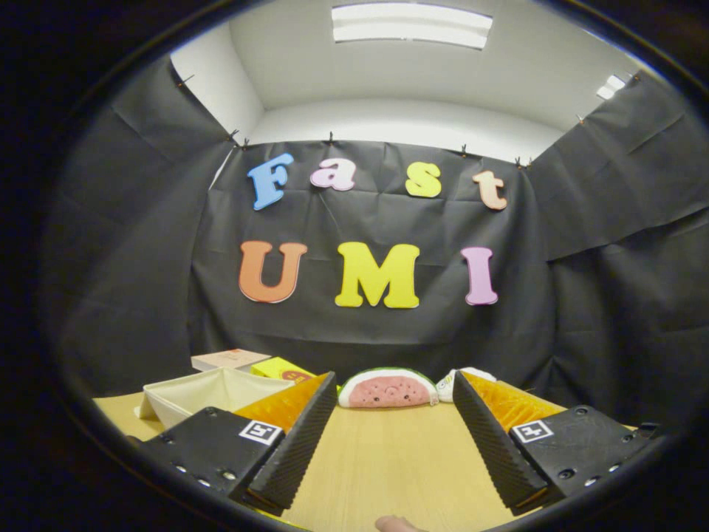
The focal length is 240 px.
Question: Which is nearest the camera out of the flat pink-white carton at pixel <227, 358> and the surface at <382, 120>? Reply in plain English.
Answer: Should be the flat pink-white carton at pixel <227, 358>.

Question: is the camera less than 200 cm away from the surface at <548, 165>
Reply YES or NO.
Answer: YES

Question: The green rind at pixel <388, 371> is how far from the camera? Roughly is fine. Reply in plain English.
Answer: The camera is 64 cm from the green rind at pixel <388, 371>.

